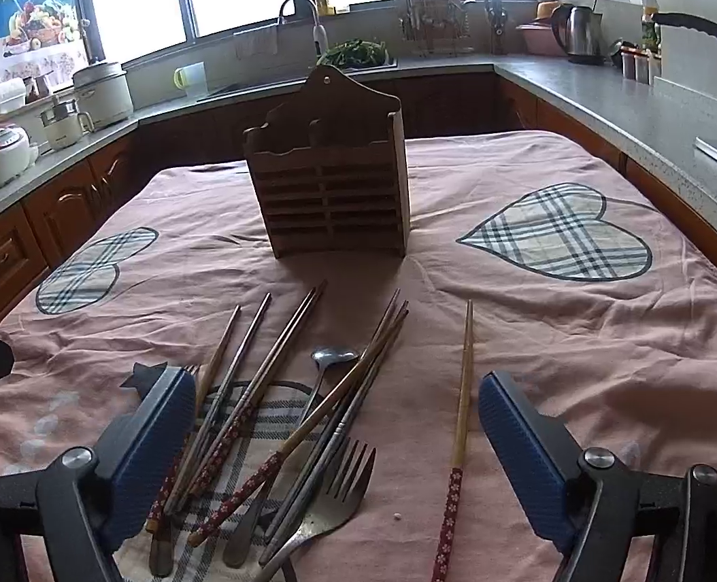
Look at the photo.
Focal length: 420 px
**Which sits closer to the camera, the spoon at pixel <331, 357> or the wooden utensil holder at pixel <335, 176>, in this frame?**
The spoon

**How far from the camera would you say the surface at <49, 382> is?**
Approximately 30.6 centimeters

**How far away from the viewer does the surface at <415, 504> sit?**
Approximately 20.4 centimeters

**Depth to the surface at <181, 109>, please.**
Approximately 143.4 centimeters

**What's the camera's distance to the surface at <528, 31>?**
Approximately 142.5 centimeters

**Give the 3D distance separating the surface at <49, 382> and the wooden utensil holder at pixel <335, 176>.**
Approximately 33.6 centimeters

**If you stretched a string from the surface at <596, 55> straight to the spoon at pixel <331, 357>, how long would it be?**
Approximately 152.2 centimeters

